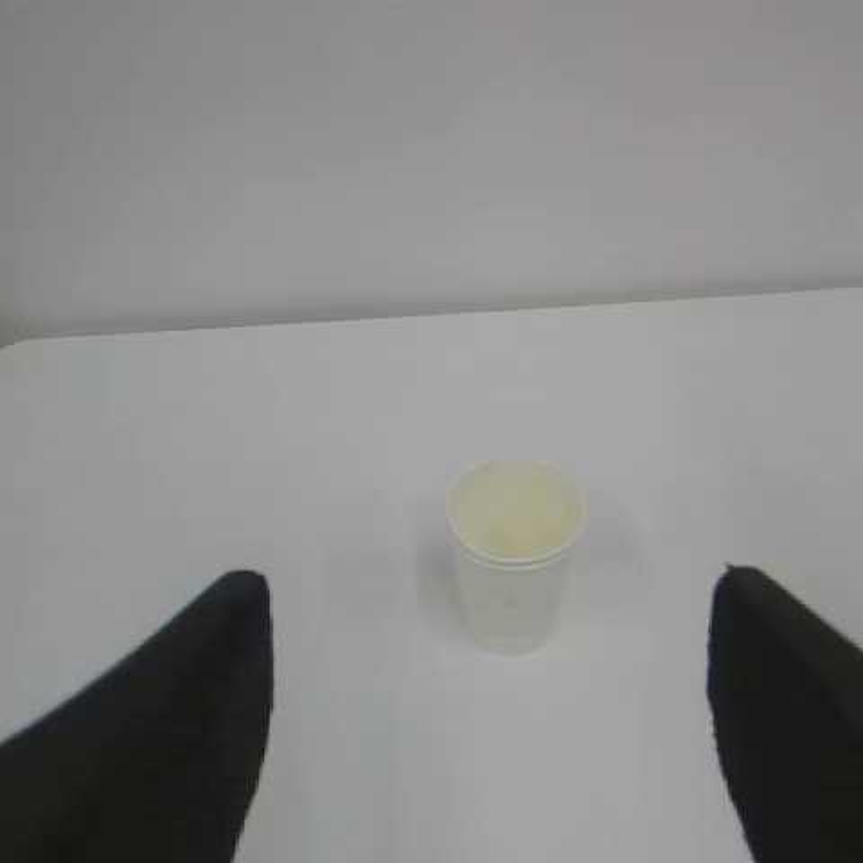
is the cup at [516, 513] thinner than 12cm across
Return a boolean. true
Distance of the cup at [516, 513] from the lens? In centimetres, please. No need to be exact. 49cm
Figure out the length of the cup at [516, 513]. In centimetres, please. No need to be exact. 10cm
